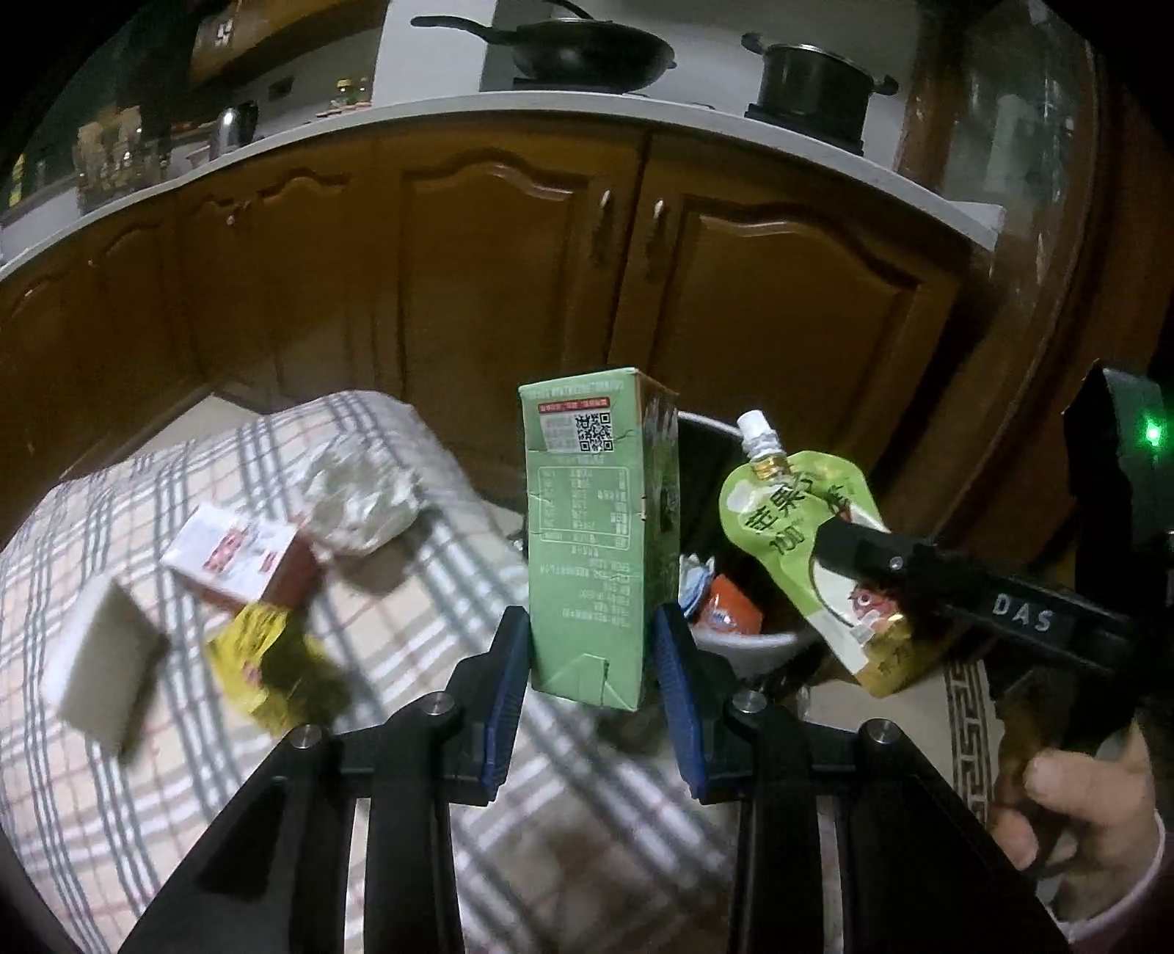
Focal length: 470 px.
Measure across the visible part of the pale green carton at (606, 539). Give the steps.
Physical size ≈ 4.2 cm
Endpoints: (528, 543), (678, 536)
Size in pixels = √((678 − 528)² + (543 − 536)²) = 150 px
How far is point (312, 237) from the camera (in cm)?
62.5
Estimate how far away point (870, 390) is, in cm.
55.3
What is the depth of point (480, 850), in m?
0.128
